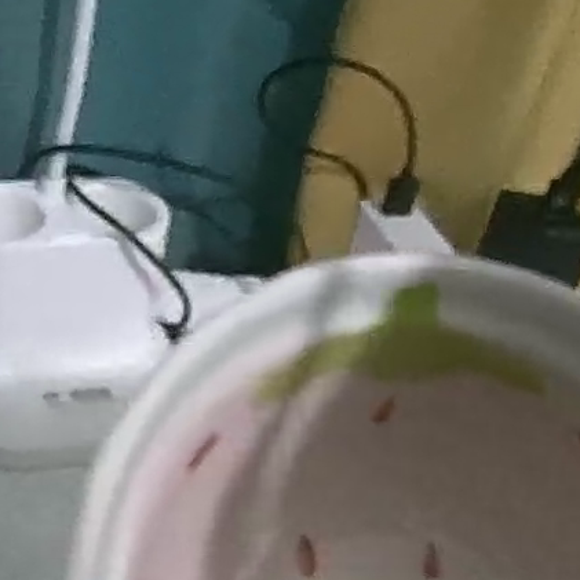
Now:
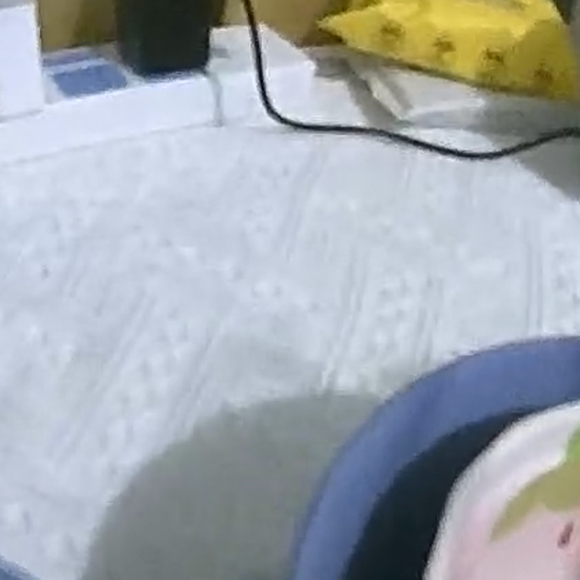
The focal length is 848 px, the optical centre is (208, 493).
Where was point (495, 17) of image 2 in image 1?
out of view
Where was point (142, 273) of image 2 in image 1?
out of view
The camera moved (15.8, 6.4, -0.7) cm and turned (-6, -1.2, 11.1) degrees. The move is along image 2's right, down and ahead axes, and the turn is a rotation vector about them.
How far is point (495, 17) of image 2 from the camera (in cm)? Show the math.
In image 1: out of view, so can't triangulate
Estimated depth ≈ 38.0 cm
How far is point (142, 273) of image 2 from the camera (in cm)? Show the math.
In image 1: out of view, so can't triangulate
Estimated depth ≈ 32.1 cm
